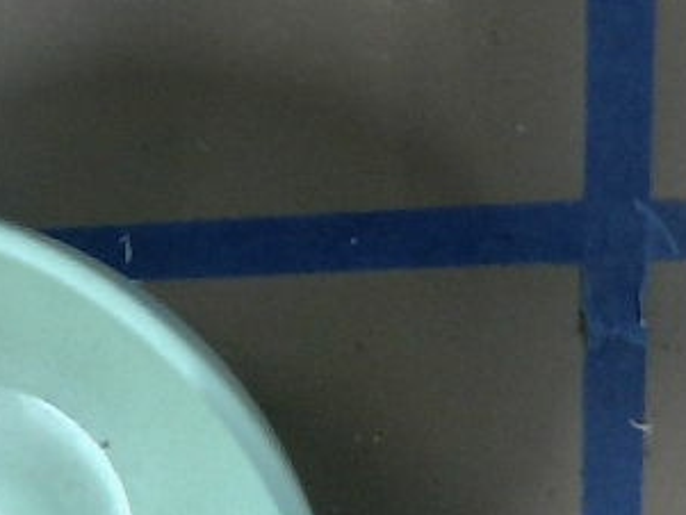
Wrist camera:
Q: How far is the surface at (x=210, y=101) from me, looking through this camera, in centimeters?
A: Depth: 16.6 cm.
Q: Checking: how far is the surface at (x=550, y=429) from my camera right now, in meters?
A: Roughly 0.181 m from the viewpoint.
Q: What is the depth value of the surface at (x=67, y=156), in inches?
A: 6.7 in or so.
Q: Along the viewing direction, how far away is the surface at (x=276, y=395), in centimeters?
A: Roughly 18.1 cm from the viewpoint.
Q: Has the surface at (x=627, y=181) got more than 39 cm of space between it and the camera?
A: No.
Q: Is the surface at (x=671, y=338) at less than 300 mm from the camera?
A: Yes.
